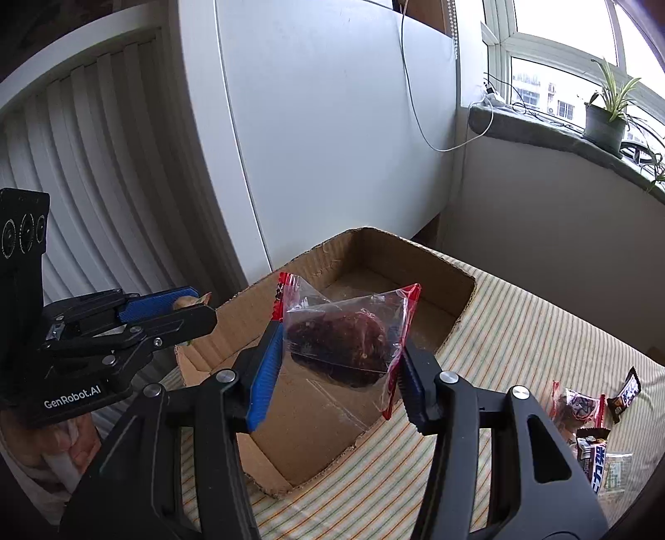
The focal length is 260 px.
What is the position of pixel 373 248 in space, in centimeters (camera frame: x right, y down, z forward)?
(5.0, -1.8, 31.9)

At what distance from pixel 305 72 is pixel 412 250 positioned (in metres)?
0.241

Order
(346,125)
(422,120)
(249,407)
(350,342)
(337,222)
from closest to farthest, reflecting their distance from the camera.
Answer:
(249,407) → (350,342) → (346,125) → (337,222) → (422,120)

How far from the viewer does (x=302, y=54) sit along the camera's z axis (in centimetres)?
21.8

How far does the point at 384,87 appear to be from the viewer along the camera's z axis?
335mm

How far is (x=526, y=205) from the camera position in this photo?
0.536m

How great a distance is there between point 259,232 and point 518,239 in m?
0.693

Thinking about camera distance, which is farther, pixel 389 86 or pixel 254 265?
pixel 389 86

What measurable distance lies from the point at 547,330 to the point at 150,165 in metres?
0.547

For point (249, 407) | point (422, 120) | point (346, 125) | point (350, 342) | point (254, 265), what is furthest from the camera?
point (422, 120)

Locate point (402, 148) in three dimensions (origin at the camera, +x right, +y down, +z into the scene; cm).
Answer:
(13.1, -21.6, 44.0)

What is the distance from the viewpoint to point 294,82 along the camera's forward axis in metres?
0.231

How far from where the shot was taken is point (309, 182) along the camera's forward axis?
31.5cm

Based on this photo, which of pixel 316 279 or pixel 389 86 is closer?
pixel 316 279

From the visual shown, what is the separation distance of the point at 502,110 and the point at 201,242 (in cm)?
90.2

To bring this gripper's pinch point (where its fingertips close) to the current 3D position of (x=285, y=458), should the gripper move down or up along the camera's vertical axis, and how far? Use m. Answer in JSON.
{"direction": "down", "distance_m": 0.124}

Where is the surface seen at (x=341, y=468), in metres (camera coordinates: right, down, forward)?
(0.007, 0.166, 0.158)

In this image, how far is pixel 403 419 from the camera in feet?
0.612

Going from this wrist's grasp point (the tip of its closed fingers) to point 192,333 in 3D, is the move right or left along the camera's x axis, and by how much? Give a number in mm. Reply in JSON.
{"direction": "left", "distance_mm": 76}

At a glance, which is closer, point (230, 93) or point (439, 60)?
point (230, 93)

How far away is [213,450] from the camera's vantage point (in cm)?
4.4

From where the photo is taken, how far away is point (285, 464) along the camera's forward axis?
158mm

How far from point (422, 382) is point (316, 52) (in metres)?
0.332

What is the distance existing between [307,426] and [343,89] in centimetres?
38.3

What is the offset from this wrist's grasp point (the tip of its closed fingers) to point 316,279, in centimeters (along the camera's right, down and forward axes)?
(-2.2, -1.7, 17.2)

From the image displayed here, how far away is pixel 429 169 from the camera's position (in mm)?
550

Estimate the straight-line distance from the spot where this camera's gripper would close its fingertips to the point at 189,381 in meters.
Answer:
0.140
